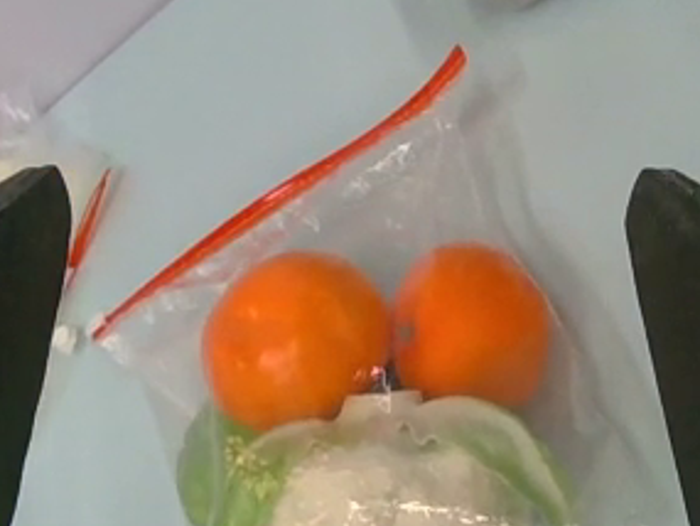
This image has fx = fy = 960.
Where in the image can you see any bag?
(394,205)
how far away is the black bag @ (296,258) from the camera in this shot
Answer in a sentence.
I can't find the black bag in this picture.
